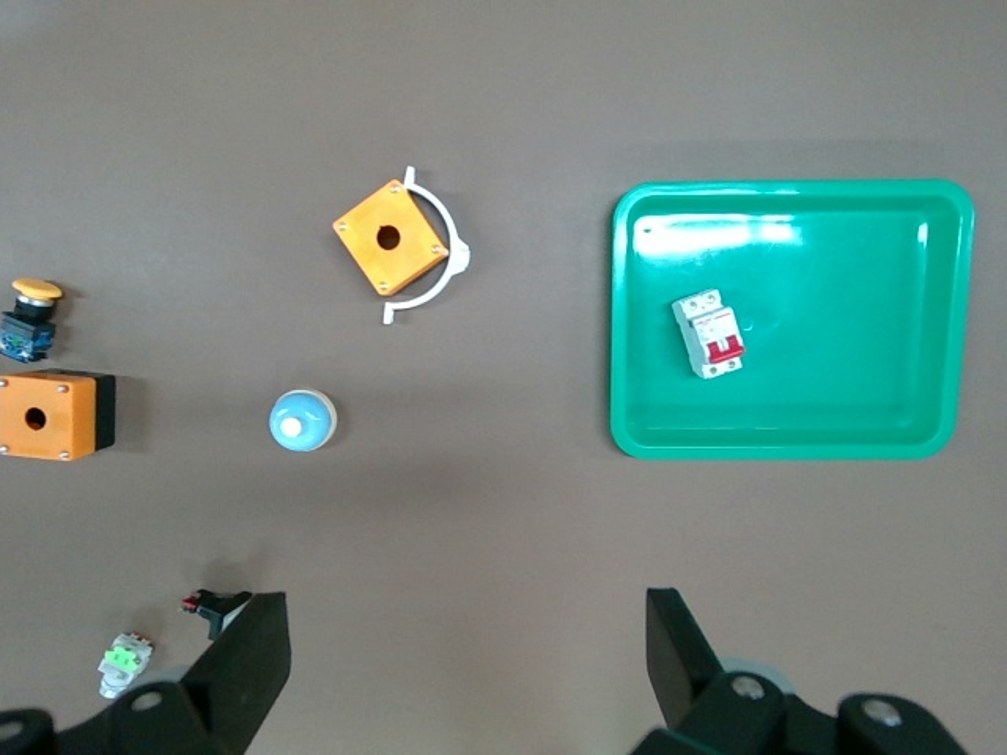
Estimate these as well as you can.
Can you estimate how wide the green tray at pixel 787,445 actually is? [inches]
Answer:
Around 13.2 inches.
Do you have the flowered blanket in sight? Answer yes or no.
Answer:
No.
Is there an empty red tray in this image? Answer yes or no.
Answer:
No.
